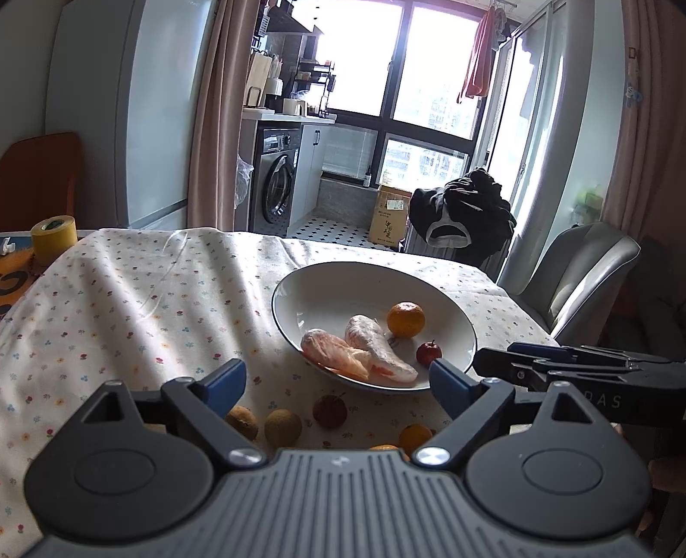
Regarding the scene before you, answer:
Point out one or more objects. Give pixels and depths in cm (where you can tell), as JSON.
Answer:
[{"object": "orange", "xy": [405, 319], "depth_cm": 32.7}, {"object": "dark red fruit", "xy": [329, 411], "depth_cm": 22.5}, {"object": "white plate", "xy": [326, 283], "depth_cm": 37.0}, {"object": "small red fruit", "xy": [428, 353]}, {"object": "tablecloth", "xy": [140, 309], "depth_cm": 28.9}]

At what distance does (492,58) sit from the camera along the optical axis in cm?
172.6

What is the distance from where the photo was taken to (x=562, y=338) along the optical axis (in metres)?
0.83

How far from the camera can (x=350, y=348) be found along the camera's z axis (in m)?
0.27

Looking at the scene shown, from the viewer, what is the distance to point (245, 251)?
0.45 m

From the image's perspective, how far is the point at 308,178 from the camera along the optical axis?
2465 mm

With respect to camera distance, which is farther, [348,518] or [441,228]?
[441,228]

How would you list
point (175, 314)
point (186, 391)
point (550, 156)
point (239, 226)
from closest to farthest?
point (186, 391)
point (175, 314)
point (550, 156)
point (239, 226)

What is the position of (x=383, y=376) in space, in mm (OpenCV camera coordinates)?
(36, 85, 268)

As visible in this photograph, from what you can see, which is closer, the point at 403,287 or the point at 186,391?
the point at 186,391

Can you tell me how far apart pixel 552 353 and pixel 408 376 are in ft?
0.41

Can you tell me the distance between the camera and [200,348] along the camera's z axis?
0.27 metres

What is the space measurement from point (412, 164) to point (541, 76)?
1611 millimetres

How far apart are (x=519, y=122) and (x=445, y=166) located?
0.99 metres

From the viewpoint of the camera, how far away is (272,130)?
1.60m

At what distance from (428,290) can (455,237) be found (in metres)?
0.92

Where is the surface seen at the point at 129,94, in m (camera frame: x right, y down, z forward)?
(-0.593, -0.520, 0.635)

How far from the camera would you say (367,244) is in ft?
8.30
